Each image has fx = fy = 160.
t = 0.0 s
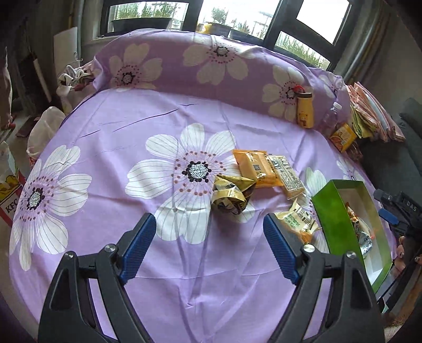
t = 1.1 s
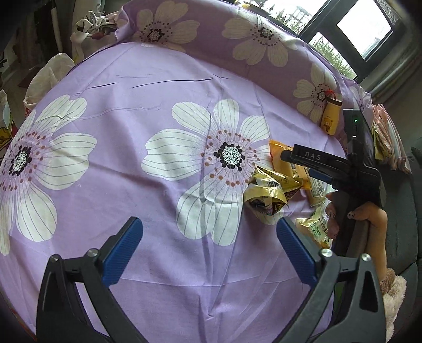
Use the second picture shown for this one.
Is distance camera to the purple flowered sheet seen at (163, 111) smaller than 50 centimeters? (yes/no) yes
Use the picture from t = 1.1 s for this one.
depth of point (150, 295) 11.9 centimeters
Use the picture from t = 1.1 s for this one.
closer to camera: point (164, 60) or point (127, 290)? point (127, 290)
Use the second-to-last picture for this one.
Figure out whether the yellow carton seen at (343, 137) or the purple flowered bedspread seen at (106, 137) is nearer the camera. the purple flowered bedspread
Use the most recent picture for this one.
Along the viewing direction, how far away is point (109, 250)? 6.7 centimeters
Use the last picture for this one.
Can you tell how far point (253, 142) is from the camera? 28.1 centimeters
